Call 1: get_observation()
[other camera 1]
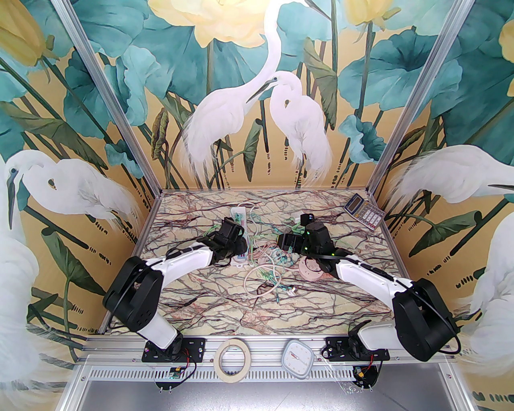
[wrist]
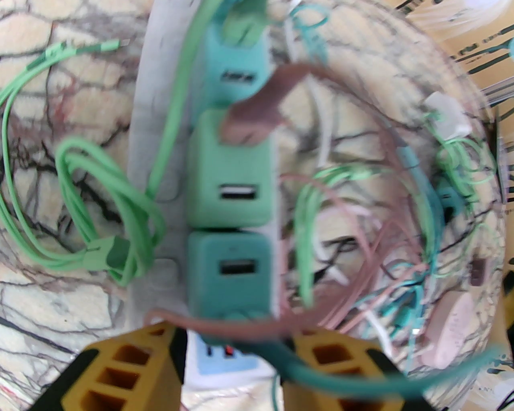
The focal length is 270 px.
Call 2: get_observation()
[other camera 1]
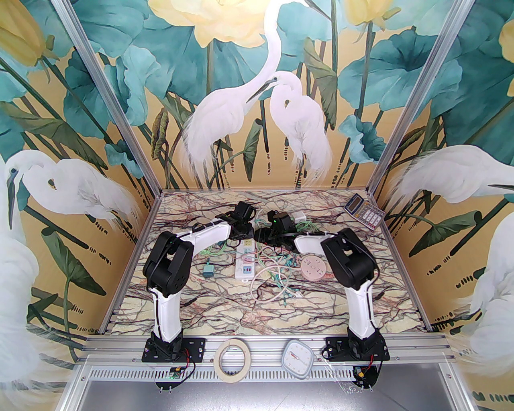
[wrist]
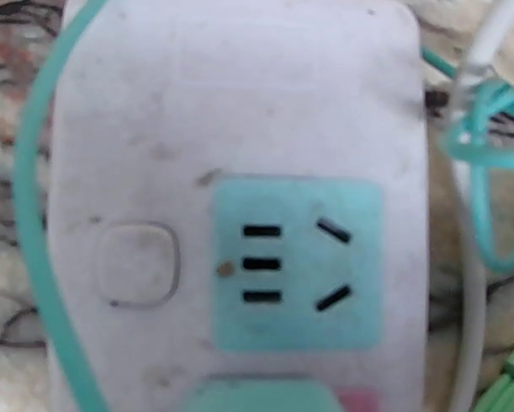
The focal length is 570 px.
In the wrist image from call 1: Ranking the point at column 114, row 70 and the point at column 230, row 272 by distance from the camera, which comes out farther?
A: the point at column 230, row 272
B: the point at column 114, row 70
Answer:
B: the point at column 114, row 70
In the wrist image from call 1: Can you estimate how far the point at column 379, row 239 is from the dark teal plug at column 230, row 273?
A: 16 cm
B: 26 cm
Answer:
A: 16 cm
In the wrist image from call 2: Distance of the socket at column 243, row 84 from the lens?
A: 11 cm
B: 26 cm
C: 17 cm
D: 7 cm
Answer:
A: 11 cm
